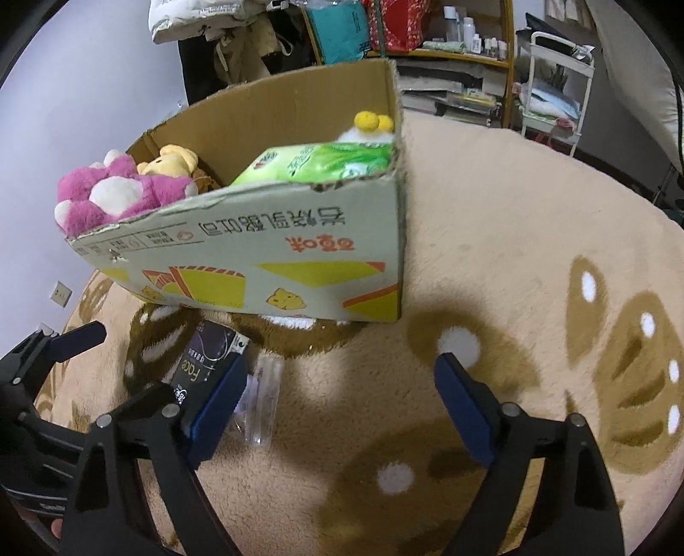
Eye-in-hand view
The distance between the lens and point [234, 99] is 6.4 in.
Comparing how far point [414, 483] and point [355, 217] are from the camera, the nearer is point [355, 217].
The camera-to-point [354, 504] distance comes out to 4.3 in.
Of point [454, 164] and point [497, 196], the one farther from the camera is point [454, 164].
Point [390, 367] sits 5.8 in from the camera.
